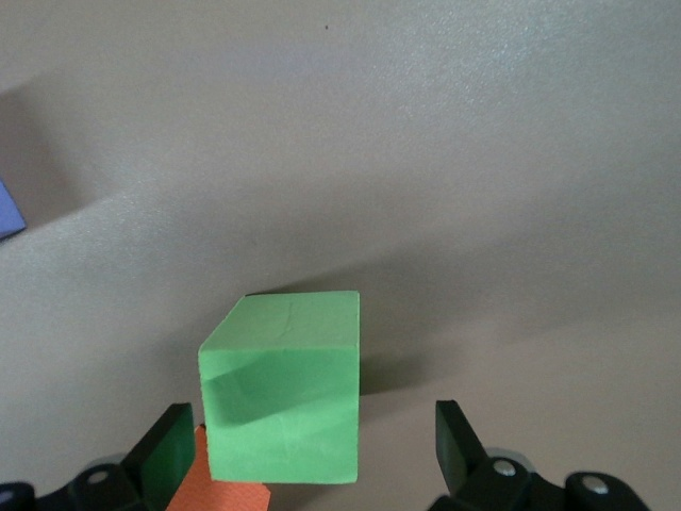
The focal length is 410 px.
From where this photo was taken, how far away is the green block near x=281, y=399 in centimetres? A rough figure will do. 14
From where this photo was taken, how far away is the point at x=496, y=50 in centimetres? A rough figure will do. 17
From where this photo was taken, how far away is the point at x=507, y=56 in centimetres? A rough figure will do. 17
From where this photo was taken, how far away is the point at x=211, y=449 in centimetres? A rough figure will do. 15
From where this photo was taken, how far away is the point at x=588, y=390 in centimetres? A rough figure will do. 21
